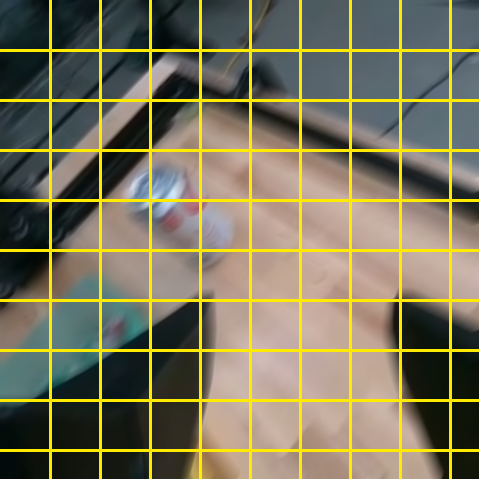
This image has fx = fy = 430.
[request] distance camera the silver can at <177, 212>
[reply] 43.3 centimeters.
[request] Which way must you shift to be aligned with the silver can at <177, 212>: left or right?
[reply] Left.
